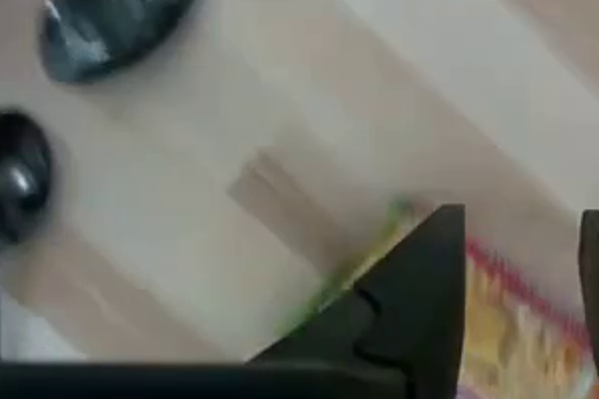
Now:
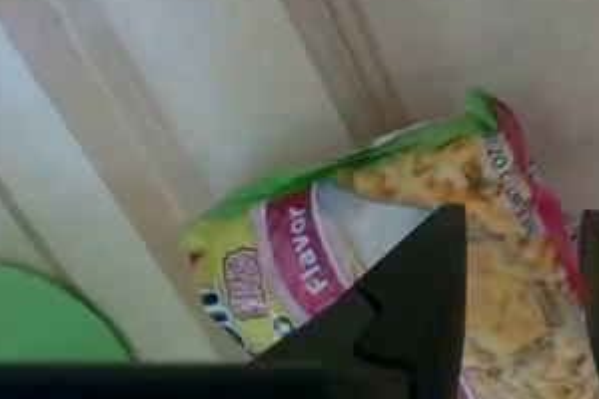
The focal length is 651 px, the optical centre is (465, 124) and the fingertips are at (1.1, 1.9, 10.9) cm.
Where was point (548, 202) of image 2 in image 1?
[479, 255]
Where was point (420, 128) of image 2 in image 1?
[367, 240]
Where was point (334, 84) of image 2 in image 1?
[300, 248]
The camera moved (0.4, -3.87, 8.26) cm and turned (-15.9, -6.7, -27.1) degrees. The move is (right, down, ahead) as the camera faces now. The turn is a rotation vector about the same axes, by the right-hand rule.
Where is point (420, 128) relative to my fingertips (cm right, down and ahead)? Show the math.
In image 1: (367, 240)
Lens distortion: small
Without the rotation = (367, 240) rotated by (15.9, 6.7, 27.1) degrees = (442, 25)
Shift in y = 25 - 128 = -103 px
Pixels from centre = 25 - 124 = -99 px
Depth = (focal length · move down - pixels from centre · move ahead) / shift = (651 · (-3.87) - (-99) · 8.26) / (-103) = (-2519.37 - (-817.74)) / (-103) = -1701.63 / (-103) = 16.5 cm
Right of the camera = (x - centre x) · depth / focal length = (420 - 465) · 16.5 / 651 = -1.1 cm
Down from the camera = (y - centre y) · depth / focal length = (128 - 124) · 16.5 / 651 = 0.1 cm
From the fingertips = (right, down, depth) - fingertips = (-1.1, 0.1, 16.5) - (1.1, 1.9, 10.9) = (-2.2, -1.8, 5.6) cm
Between the fingers? no
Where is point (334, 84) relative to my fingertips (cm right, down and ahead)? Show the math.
In image 1: (300, 248)
Lens distortion: small
Without the rotation = (300, 248) rotated by (15.9, 6.7, 27.1) degrees = (381, 2)
Shift in y = 2 - 84 = -82 px
Pixels from centre = 2 - 124 = -122 px
Depth = (focal length · move down - pixels from centre · move ahead) / shift = (651 · (-3.87) - (-122) · 8.26) / (-82) = (-2519.37 - (-1007.72)) / (-82) = -1511.65 / (-82) = 18.4 cm
Right of the camera = (x - centre x) · depth / focal length = (334 - 465) · 18.4 / 651 = -3.7 cm
Down from the camera = (y - centre y) · depth / focal length = (84 - 124) · 18.4 / 651 = -1.1 cm
From the fingertips = (right, down, depth) - fingertips = (-3.7, -1.1, 18.4) - (1.1, 1.9, 10.9) = (-4.8, -3.0, 7.5) cm
Between the fingers? no
